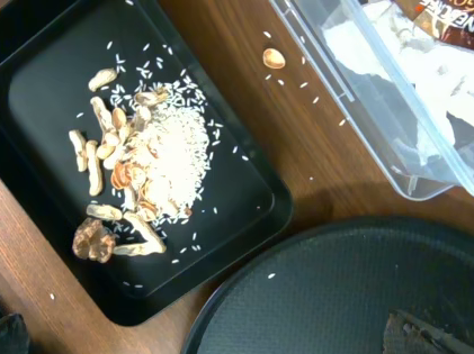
Operator: Which way should I jog the tool to line it up with the black tray @ (14, 74), left or right?
Robot: Left
Operator: Which vertical adjustment, up or down in the camera picture, aims the jaws straight at the black tray @ (14, 74)?
Robot: Up
Operator: I need the approach-axis distance from the fingertips to the black tray @ (14, 74). Measure in m.
Robot: Roughly 0.273 meters
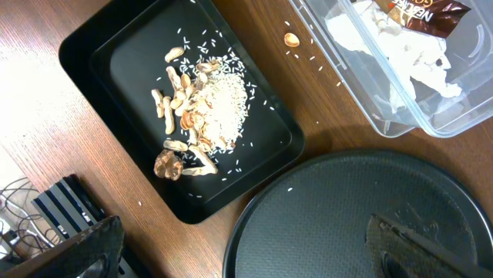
Operator: Which way should I jog the tool to line it up with the black tray @ (113, 50), left or right?
Robot: Left
Operator: Which vertical adjustment, up or down in the camera picture, aims the jaws straight at the black tray @ (113, 50)?
Robot: Up
Operator: I need the approach-axis distance from the fingertips to the black tray @ (113, 50). Measure in m.
Robot: Roughly 0.273 meters
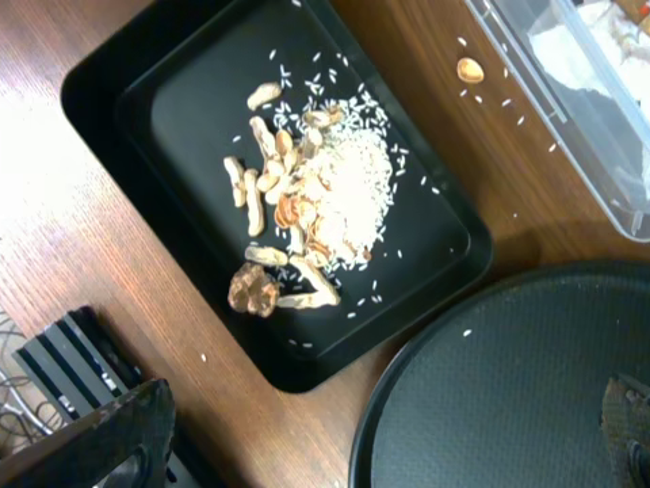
Operator: Which way should I jog the tool to line it up with the black tray @ (155, 94), left or right?
Robot: Left
Operator: Which vertical adjustment, up or down in the camera picture, aims the jaws straight at the black tray @ (155, 94)?
Robot: Up
Operator: I need the approach-axis distance from the fingertips to the black tray @ (155, 94). Measure in m.
Robot: Roughly 0.272 meters
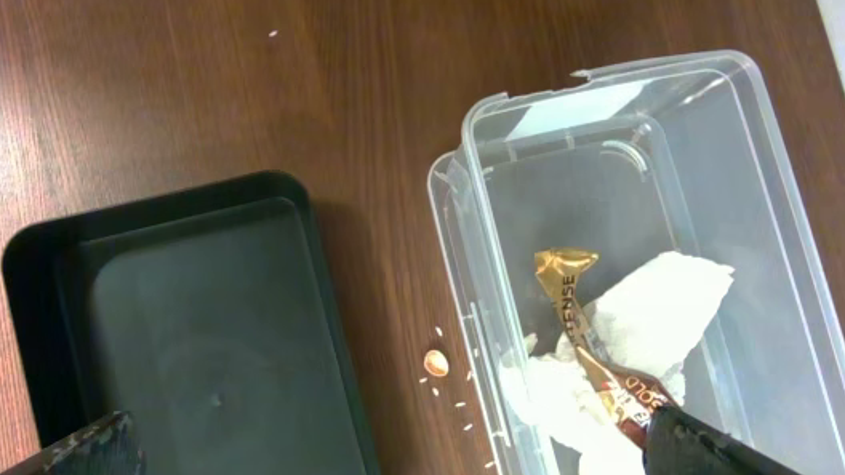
Operator: Which way should I jog the tool to line it up with the black tray @ (170, 291), left or right?
Robot: Left
Operator: I need the approach-axis distance from the fingertips to the black tray @ (170, 291). Measure in m.
Robot: Roughly 0.234 meters
